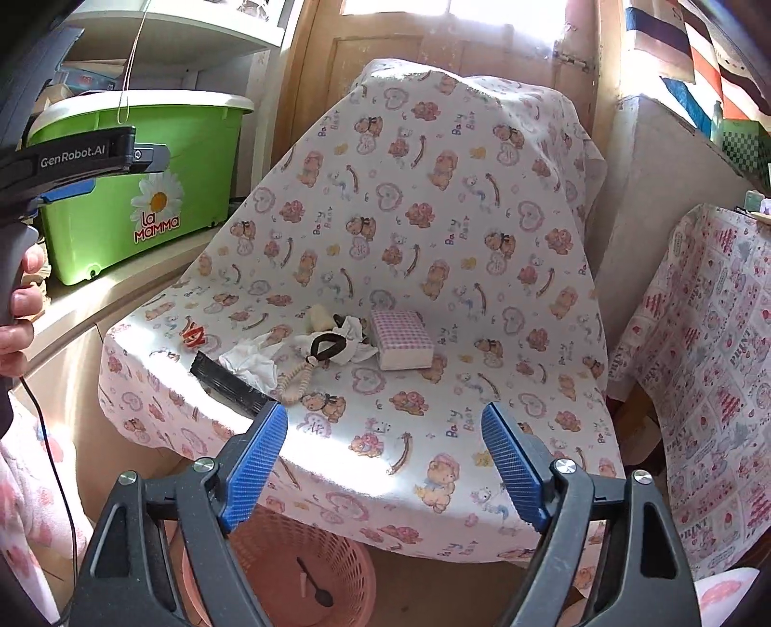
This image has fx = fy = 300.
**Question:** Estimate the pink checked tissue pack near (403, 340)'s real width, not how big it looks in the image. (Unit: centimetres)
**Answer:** approx. 5.4 centimeters

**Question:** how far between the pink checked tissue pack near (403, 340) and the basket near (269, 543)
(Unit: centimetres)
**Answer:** approx. 44.1 centimeters

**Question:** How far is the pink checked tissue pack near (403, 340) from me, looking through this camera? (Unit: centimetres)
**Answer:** approx. 27.7 centimeters

